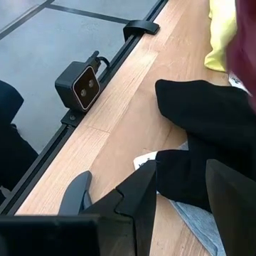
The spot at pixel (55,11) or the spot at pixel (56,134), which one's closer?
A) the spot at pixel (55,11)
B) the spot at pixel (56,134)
B)
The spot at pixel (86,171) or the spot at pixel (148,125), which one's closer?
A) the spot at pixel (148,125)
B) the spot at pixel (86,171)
B)
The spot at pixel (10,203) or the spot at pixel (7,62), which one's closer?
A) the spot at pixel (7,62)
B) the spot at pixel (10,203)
B)
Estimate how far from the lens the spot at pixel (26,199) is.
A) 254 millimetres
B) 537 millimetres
A)
